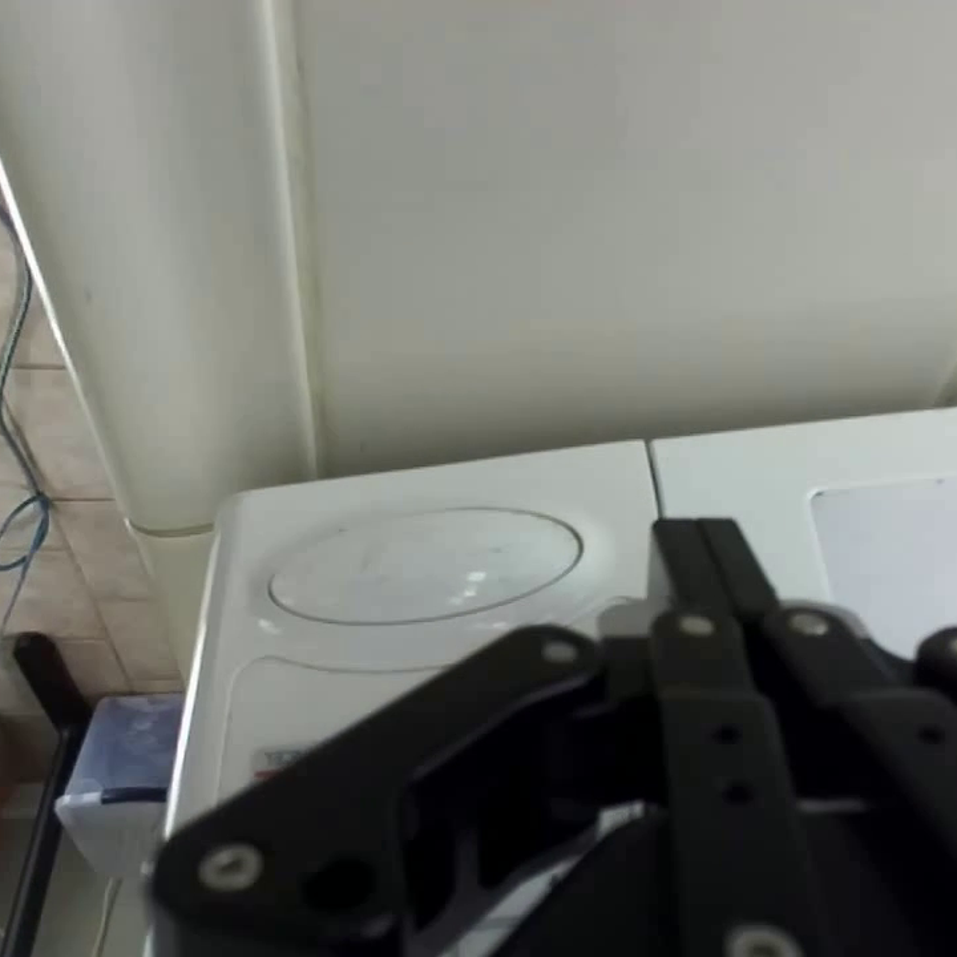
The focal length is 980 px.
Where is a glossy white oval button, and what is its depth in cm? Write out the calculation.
Pixel: (429, 566)
Endpoints: (269, 586), (581, 547)
Apparent size = √((581 − 269)² + (586 − 547)²) = 314 px
Real size ≈ 6.4 cm
Depth = focal length × real size ÷ apparent size = 980 × 6.4 ÷ 314 = 20.0 cm
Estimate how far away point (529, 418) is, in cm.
23.5
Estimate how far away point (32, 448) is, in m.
1.549
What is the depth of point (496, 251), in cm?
19.8
